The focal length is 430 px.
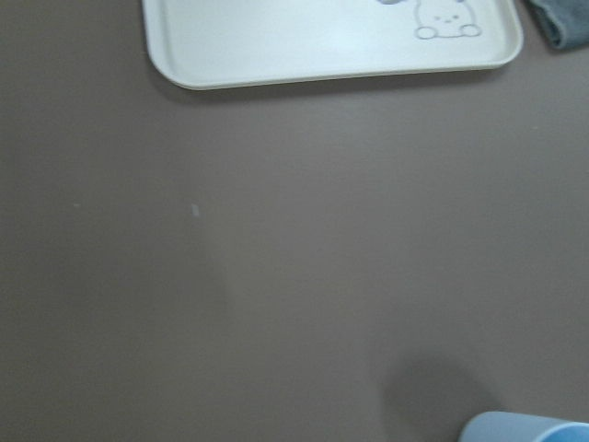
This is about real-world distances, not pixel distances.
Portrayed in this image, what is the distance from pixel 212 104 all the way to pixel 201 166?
5.0 cm

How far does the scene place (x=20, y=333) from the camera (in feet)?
0.904

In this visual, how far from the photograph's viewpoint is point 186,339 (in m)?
0.286

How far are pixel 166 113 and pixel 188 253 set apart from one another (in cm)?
10.7

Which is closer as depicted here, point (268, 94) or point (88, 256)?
point (88, 256)

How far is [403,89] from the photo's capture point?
0.345 metres

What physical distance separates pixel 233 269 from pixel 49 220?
0.130 metres

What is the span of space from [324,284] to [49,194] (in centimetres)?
20.1

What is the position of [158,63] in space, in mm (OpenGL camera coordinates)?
(-103, 121, -323)

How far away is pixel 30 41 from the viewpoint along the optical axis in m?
0.319

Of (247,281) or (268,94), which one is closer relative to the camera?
(247,281)

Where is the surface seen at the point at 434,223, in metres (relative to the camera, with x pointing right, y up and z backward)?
(0.106, 0.000, -0.323)

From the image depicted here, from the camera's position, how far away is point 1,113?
11.99 inches

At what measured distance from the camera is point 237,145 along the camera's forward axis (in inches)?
12.57

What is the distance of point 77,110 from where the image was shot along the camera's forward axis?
31.1 centimetres

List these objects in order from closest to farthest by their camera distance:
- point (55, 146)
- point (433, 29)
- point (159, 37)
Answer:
point (55, 146) → point (159, 37) → point (433, 29)

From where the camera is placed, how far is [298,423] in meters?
0.282

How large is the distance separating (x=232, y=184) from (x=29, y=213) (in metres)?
0.139

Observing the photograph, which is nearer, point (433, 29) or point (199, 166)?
point (199, 166)

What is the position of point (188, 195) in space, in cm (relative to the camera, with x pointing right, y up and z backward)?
(-7.6, 2.0, -30.7)

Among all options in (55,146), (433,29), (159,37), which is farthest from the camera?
(433,29)

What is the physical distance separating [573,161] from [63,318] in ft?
1.315

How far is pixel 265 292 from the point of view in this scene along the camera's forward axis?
298mm
